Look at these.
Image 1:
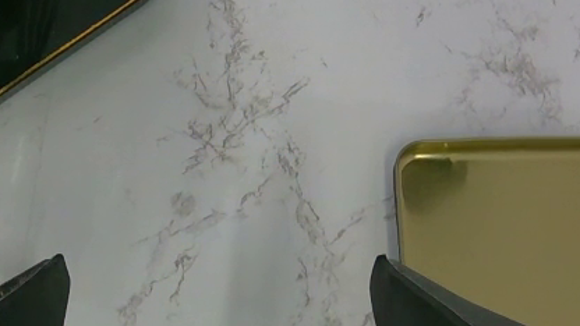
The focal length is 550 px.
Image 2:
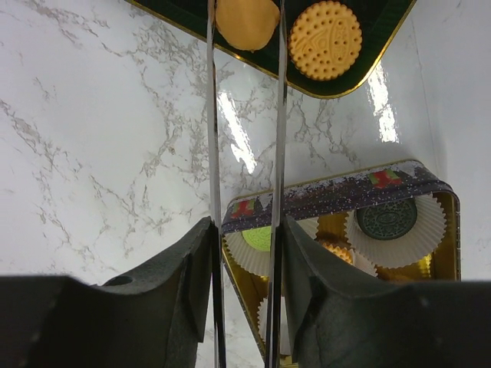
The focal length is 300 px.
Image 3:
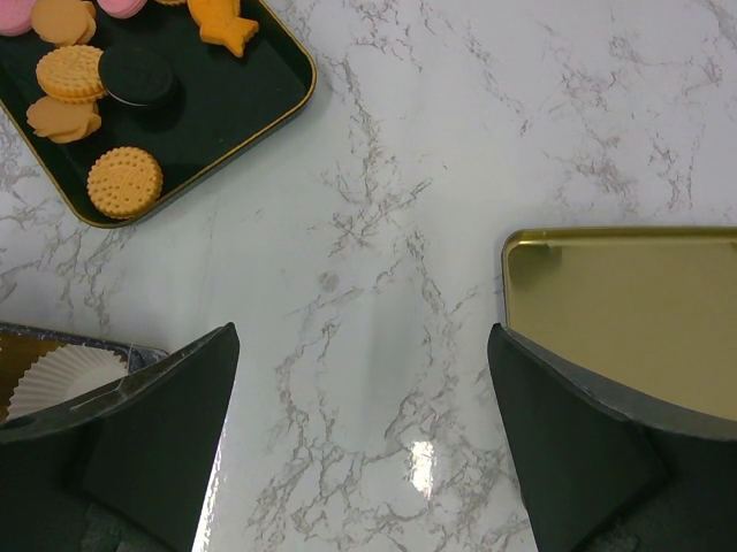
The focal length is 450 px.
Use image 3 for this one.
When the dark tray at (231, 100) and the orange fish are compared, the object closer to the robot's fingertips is the dark tray.
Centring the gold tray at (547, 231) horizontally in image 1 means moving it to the left.
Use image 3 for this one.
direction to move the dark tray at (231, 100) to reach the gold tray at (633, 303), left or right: right
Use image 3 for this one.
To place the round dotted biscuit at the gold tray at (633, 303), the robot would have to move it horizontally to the right in the image.
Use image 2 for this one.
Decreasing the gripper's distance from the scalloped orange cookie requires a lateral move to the right.
